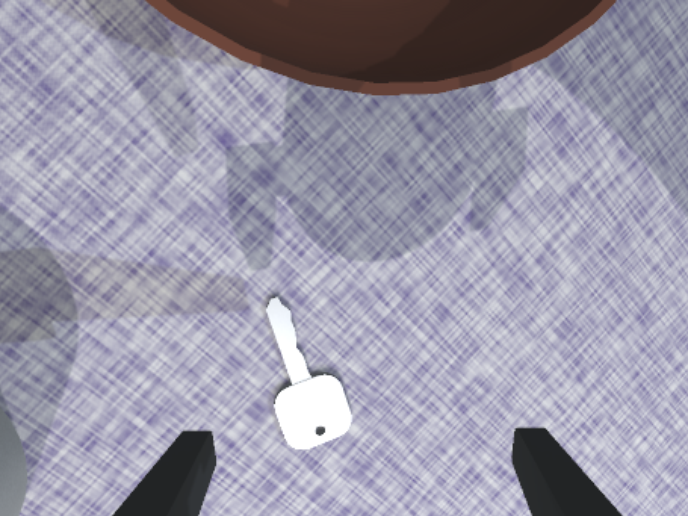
What lateral correction lines the TCP up with the key @ <306, 391>? Roughly is fine.

Left: 2 centimetres

the 3d offset from hand to the spot at pixel <650, 445> in hand frame
Roughly is fine.

Right: 14 centimetres, down: 8 centimetres, forward: 9 centimetres

how far is the hand from the spot at pixel <40, 342> at the finger tips
Roughly is fine.

12 centimetres

Estimate the left/right move needed to align the gripper with the spot at pixel <117, 258>. Roughly is fine.

Left: 8 centimetres

what's the forward distance to the key @ <306, 391> from the fingertips along the gripper's pointing direction
Roughly is fine.

6 centimetres

Along the gripper's forward direction, how far do the fingertips have left to the spot at pixel <117, 258>? Roughly is fine.

6 centimetres

